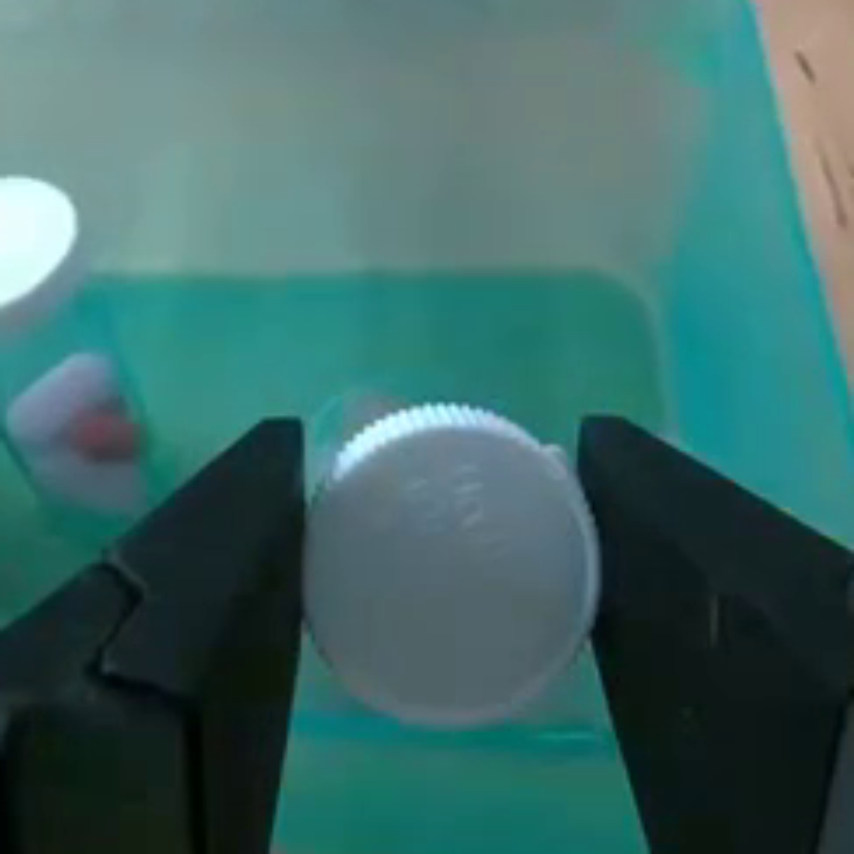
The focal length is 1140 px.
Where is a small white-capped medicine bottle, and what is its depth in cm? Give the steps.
Pixel: (446, 565)
Edges: (453, 404), (453, 726)
Span in the image = 726 - 404 = 322 px
Real span ≈ 2.7 cm
Distance = focal length × real span / span in the image = 1140 × 2.7 / 322 = 9.6 cm
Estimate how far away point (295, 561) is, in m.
0.091
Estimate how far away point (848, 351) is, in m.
0.202
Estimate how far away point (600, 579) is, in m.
0.094
